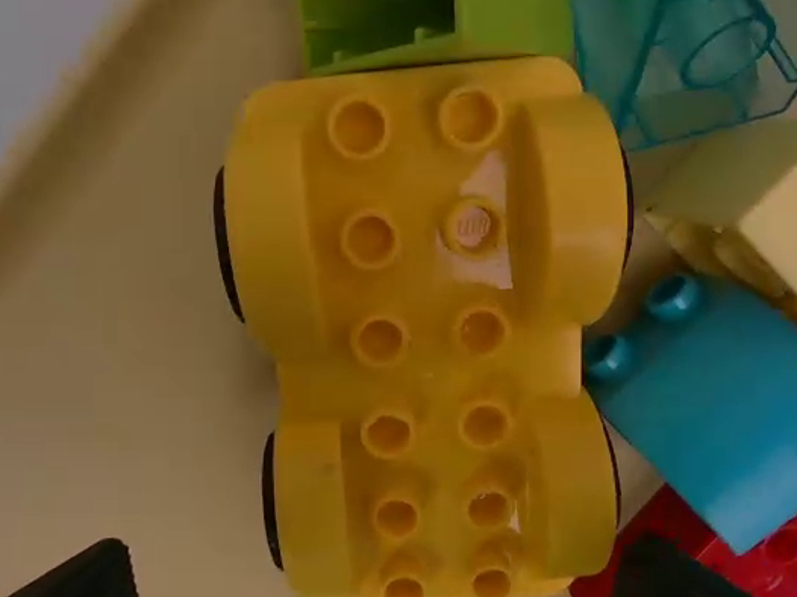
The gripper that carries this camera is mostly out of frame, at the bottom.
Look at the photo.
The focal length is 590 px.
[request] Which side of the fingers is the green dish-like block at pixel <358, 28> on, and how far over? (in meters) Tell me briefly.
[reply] 0.003 metres to the left, more or less.
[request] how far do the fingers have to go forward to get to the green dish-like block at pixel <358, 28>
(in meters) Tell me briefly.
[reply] 0.033 metres forward.
